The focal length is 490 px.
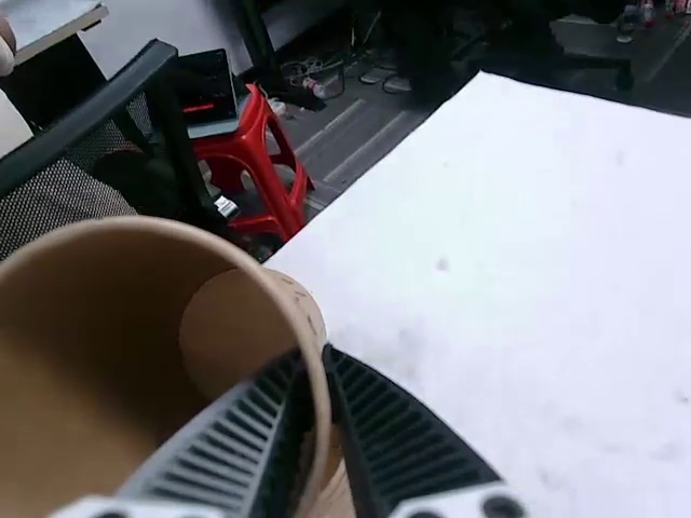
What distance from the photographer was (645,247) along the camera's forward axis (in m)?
0.419

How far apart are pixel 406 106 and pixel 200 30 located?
2.967ft

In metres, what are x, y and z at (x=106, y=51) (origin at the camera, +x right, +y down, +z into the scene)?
(-0.862, -0.752, 1.757)

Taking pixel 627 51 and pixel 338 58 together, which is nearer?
pixel 627 51

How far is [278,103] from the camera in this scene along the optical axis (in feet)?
6.682

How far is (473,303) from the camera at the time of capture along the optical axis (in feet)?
1.390

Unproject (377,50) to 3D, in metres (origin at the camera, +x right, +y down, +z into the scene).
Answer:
(0.137, -0.931, 2.164)

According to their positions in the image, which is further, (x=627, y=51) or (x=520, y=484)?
(x=627, y=51)

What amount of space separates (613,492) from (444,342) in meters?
0.153

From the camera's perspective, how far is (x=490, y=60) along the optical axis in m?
1.830

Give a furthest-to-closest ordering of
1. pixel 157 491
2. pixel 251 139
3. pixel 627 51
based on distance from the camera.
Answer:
pixel 627 51 → pixel 251 139 → pixel 157 491

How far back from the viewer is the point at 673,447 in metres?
0.318

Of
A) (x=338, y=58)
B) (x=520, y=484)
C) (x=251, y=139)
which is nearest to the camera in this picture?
(x=520, y=484)

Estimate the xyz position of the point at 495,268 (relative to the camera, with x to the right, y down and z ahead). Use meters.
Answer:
(0.135, 0.007, 0.443)

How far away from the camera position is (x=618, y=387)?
0.350 m

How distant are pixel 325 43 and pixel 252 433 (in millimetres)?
2461

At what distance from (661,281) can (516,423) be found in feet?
0.564

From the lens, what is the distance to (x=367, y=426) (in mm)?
100

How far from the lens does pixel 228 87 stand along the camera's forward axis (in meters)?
1.238

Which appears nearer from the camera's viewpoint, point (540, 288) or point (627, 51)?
point (540, 288)

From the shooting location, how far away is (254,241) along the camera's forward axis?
152.0 centimetres

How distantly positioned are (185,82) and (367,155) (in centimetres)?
69.6

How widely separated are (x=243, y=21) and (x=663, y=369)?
197.7cm
